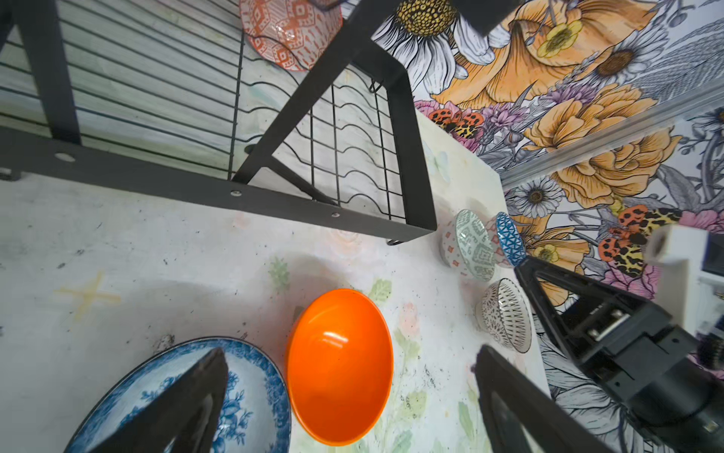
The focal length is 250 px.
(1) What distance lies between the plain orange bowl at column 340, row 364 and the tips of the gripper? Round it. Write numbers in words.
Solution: Nineteen centimetres.
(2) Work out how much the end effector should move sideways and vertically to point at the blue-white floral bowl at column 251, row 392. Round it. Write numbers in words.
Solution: Eight centimetres left; eleven centimetres down.
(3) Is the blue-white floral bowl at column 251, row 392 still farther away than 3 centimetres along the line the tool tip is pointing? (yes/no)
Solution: Yes.
